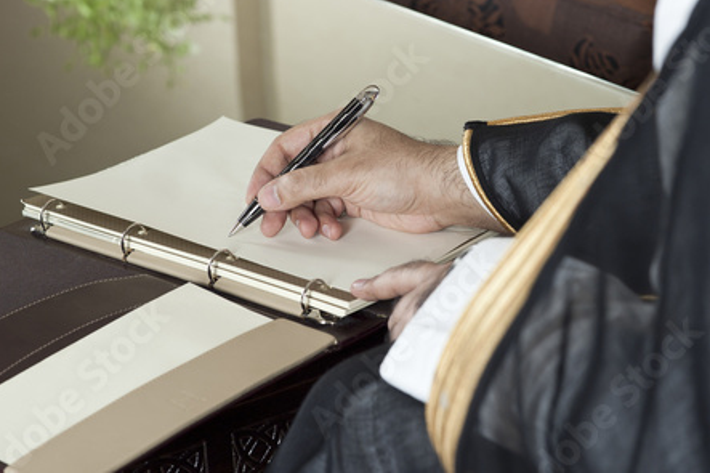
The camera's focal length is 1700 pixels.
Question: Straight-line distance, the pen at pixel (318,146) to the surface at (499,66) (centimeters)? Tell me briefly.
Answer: Looks like 28.0 cm.

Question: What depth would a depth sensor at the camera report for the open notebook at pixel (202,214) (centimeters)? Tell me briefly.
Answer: 108.4 cm from the camera.

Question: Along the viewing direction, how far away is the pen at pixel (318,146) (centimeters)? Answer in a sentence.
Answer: I'd say 111.7 cm.

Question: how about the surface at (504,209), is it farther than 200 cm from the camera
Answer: No

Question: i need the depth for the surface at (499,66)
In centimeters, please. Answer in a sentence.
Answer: It's roughly 135.0 cm from the lens.

